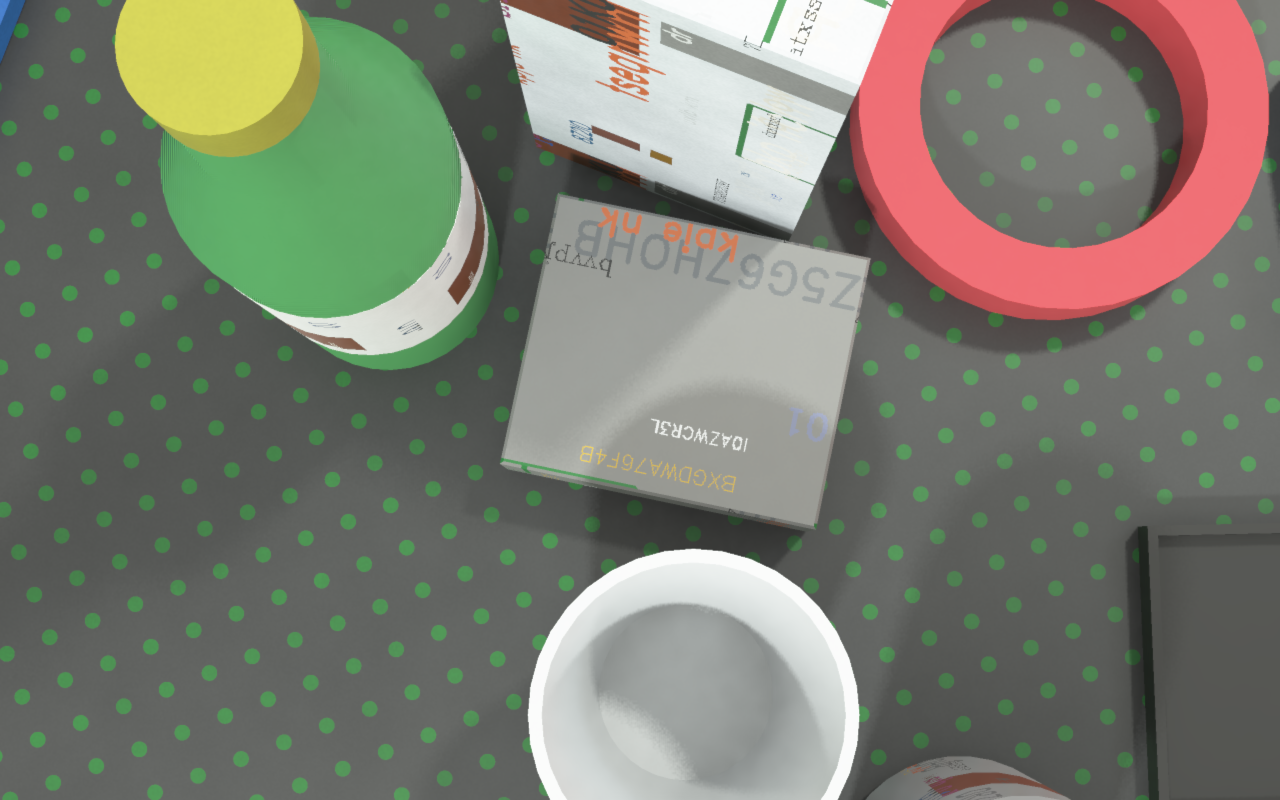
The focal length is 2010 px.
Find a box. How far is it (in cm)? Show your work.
Location: (685, 363)
Opposite edges: (529, 331), (842, 395)
Apparent size = sqrt((842 - 529)**2 + (395 - 331)**2) = 319 px
Real size ~ 8.2 cm
Distance = focal length * real size / apparent size = 2010 * 8.2 / 319 = 51.7 cm
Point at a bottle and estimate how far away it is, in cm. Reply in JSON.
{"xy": [314, 174], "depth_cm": 36.5}
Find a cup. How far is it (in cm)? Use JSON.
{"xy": [693, 687], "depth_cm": 53.7}
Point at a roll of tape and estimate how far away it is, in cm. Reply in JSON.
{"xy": [1053, 276], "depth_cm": 52.6}
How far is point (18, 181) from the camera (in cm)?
55.3
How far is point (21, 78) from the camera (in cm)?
55.5
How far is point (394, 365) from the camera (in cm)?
53.9
